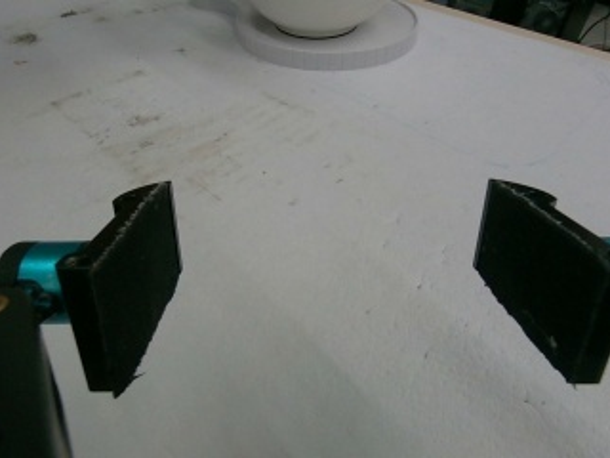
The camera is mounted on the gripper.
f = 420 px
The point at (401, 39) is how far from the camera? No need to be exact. about 35 cm
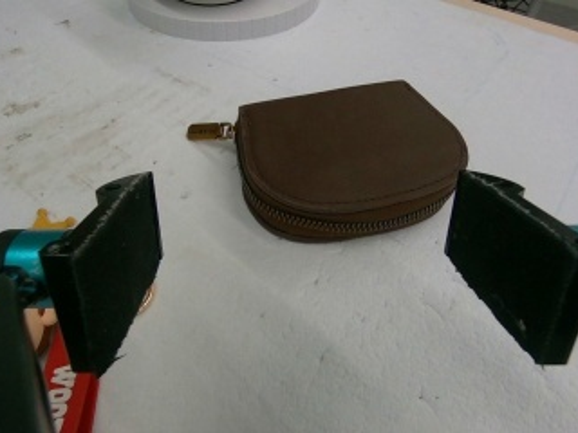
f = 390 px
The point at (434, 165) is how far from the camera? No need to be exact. about 18 cm
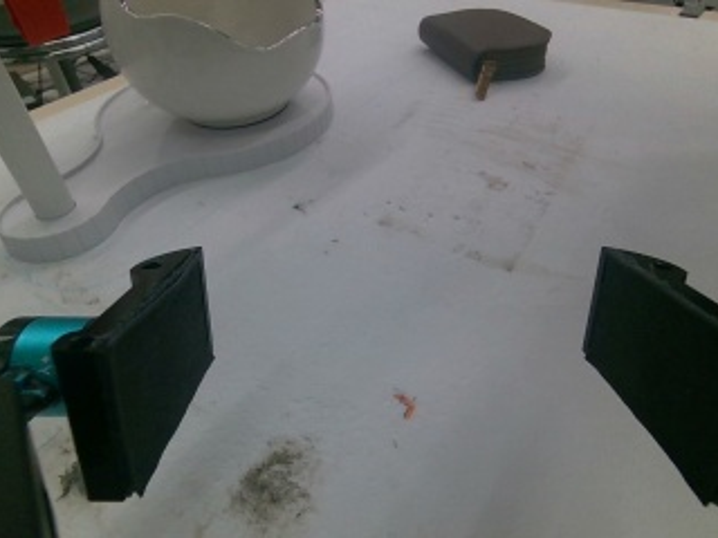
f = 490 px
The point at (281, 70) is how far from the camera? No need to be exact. about 29 cm
